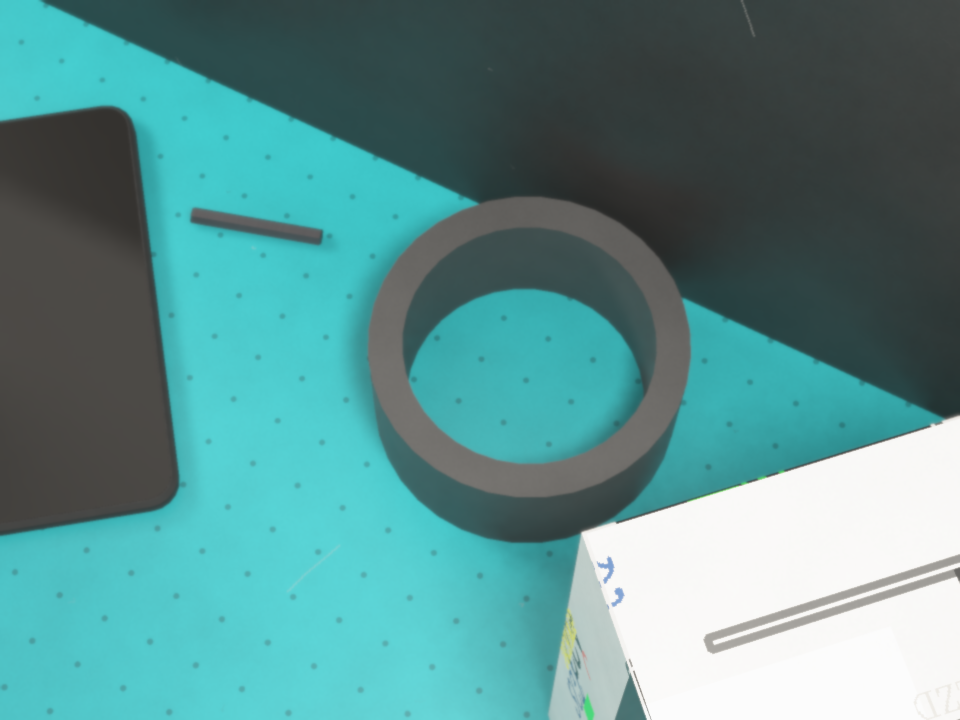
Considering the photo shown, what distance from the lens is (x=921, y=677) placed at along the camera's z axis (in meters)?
0.424

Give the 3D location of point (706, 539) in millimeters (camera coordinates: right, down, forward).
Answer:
(48, 38, 435)

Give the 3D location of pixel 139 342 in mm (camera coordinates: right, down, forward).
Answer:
(-109, -6, 652)

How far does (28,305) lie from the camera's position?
656mm

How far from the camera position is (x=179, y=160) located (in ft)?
2.246

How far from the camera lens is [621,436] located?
59.9 cm

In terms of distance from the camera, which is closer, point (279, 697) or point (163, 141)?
point (279, 697)

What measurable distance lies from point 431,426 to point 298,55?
132 mm

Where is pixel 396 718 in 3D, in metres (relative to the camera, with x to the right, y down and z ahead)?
(-0.025, 0.108, 0.617)

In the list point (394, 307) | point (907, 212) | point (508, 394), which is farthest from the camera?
point (508, 394)

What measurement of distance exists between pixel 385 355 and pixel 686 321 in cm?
9.1

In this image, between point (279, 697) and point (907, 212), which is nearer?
point (907, 212)

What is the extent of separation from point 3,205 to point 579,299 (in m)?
0.191

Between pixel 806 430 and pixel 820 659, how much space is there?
23.2cm

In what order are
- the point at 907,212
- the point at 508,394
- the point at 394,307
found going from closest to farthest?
the point at 907,212, the point at 394,307, the point at 508,394

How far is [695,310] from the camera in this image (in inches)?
26.22

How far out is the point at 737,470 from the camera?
25.44 inches

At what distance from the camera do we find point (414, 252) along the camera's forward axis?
0.620 m

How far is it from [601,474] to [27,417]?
184 mm

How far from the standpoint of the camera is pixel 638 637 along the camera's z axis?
1.401ft

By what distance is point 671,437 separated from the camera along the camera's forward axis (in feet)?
2.133

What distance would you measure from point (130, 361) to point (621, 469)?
165mm
